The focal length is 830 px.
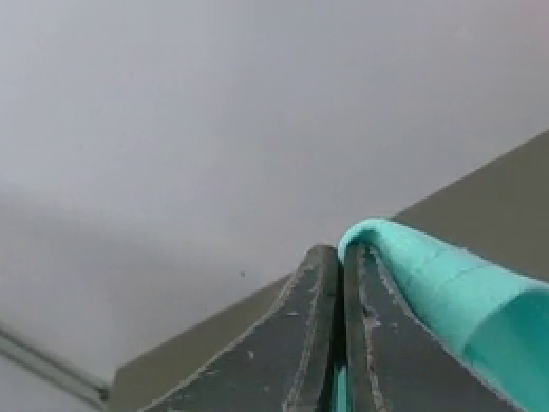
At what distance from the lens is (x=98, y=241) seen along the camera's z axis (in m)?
1.091

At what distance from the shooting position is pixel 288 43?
865 mm

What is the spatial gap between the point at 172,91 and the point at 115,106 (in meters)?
0.069

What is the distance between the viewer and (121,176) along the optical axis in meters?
1.009

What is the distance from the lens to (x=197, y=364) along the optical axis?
1.138 meters

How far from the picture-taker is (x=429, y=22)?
0.837 metres

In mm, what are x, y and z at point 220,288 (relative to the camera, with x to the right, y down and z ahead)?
(-70, 110, 1147)

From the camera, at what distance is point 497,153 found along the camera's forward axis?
0.956 metres

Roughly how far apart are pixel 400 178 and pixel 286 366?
915 mm

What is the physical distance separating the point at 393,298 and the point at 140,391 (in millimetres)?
1135

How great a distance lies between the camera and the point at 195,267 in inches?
44.12

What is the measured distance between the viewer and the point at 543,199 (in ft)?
2.836

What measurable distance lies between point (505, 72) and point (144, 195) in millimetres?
455

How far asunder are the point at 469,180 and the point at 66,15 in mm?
485

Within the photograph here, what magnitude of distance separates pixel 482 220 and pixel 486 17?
227 millimetres

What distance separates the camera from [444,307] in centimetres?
13.0

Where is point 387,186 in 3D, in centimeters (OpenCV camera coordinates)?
(13.9, -2.4, 100.3)

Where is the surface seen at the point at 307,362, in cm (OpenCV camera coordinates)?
(0.4, 1.7, 9.1)
